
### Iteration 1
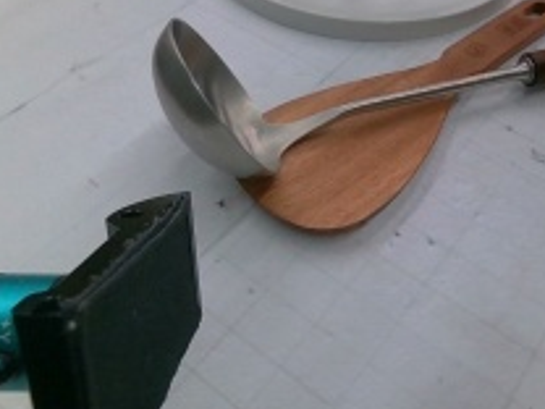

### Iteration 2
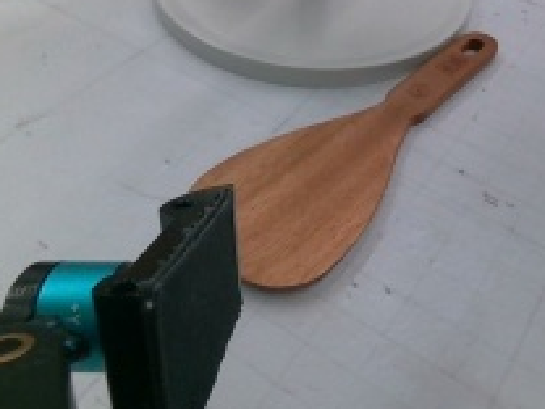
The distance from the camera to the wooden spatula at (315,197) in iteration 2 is 25.8 centimetres.
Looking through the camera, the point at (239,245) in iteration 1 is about 23.4 centimetres away.
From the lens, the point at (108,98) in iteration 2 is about 31.4 centimetres away.
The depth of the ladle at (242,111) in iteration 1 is 25.2 centimetres.
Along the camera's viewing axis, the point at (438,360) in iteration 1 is 19.8 centimetres out.
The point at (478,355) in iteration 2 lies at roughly 21.4 centimetres from the camera.
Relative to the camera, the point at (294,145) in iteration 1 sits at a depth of 25.5 centimetres.
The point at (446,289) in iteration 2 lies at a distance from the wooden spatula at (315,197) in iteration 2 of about 7.1 centimetres.
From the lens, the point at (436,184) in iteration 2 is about 26.8 centimetres away.
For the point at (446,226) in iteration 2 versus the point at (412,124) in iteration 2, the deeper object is the point at (412,124) in iteration 2.
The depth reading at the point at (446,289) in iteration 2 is 23.2 centimetres.
